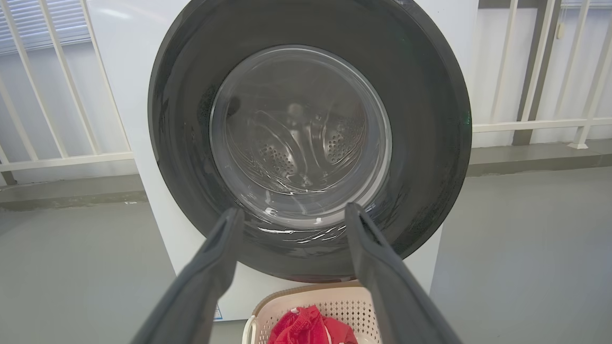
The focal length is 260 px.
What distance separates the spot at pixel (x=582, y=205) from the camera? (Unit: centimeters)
96.9 centimeters.
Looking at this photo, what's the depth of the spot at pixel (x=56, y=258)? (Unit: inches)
I'd say 35.7 inches.
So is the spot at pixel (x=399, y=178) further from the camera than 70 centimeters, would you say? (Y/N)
N
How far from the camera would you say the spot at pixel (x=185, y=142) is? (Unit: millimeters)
It's about 418 millimeters away.
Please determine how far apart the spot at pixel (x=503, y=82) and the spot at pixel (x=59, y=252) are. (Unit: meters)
I'd say 2.056 meters.
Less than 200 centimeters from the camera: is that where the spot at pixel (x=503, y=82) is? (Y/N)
Y
